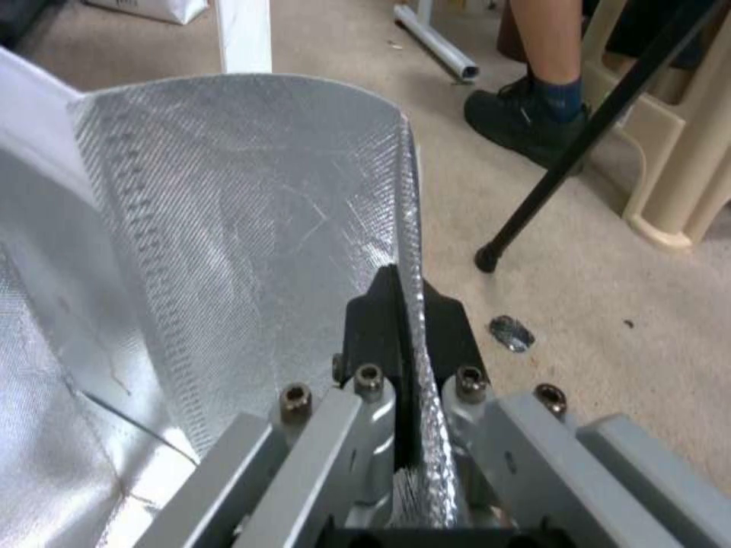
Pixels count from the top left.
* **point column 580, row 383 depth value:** 40.2cm
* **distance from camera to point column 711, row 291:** 55.9cm
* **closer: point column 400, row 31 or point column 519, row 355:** point column 519, row 355
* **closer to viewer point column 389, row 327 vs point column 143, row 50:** point column 389, row 327
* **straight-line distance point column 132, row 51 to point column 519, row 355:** 100.2cm
